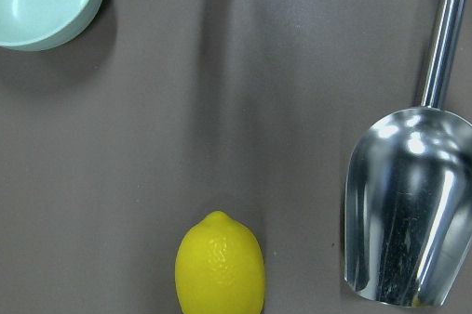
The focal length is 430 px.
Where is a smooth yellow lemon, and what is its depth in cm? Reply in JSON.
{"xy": [218, 268], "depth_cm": 28.4}
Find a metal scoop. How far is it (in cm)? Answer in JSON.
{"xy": [421, 173], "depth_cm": 31.1}
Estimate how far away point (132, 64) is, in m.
0.384
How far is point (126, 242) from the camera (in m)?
0.358
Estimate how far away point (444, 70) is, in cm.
31.0
